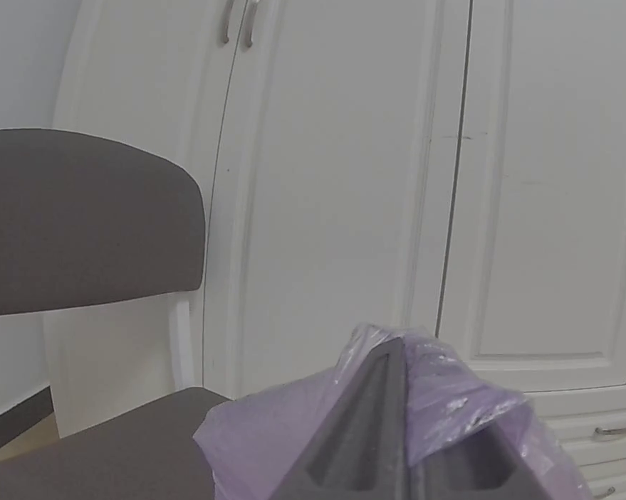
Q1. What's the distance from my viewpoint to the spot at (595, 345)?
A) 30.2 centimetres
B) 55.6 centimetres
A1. B

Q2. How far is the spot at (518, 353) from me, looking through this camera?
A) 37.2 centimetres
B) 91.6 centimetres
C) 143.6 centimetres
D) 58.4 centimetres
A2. D

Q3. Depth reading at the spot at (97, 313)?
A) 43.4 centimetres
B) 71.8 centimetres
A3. B

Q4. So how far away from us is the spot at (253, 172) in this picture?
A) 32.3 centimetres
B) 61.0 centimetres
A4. B

